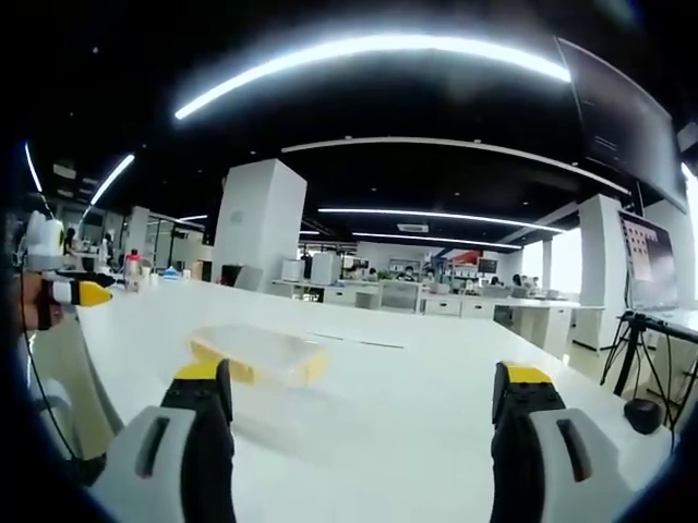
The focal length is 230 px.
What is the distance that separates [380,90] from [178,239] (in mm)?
7067

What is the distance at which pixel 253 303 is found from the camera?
3.337ft

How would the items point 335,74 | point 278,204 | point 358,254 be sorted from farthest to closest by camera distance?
1. point 358,254
2. point 278,204
3. point 335,74

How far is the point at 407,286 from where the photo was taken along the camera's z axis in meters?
2.369

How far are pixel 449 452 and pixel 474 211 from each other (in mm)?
5443

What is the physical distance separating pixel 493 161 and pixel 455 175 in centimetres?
77.0

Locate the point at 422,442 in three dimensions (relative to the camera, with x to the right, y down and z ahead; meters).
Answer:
(0.070, 0.205, 0.201)

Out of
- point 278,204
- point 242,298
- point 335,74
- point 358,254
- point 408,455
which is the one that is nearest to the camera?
point 408,455

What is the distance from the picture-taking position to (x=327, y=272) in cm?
275.8

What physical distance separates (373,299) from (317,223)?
3.457 meters

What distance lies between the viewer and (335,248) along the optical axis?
5.591 meters

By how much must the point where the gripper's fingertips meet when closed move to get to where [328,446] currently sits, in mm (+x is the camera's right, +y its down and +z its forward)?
(-47, 140, 63)

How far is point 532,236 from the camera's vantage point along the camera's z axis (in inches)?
202.07

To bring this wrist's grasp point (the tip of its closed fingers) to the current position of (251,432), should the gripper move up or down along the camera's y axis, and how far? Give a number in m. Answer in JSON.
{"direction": "down", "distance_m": 0.131}

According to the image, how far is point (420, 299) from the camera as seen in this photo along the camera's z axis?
2302 millimetres

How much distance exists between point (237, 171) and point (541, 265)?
7.598 meters

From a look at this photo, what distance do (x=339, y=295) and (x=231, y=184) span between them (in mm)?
2575

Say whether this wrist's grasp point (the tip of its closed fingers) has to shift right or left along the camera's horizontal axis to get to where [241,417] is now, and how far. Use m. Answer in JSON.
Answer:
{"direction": "left", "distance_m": 0.158}

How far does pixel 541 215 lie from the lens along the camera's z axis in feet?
13.716

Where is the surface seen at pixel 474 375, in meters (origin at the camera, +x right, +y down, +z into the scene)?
(0.234, 0.227, 0.396)

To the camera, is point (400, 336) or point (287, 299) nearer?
point (400, 336)

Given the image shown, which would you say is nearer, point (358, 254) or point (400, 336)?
point (400, 336)

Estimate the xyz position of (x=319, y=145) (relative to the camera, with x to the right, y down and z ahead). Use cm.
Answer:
(-59.2, -166.9, 284.2)

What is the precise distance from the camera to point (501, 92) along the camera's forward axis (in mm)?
1477

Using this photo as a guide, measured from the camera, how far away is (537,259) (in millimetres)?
5138

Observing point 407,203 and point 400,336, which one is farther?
point 407,203

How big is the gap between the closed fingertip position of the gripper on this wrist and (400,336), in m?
0.632
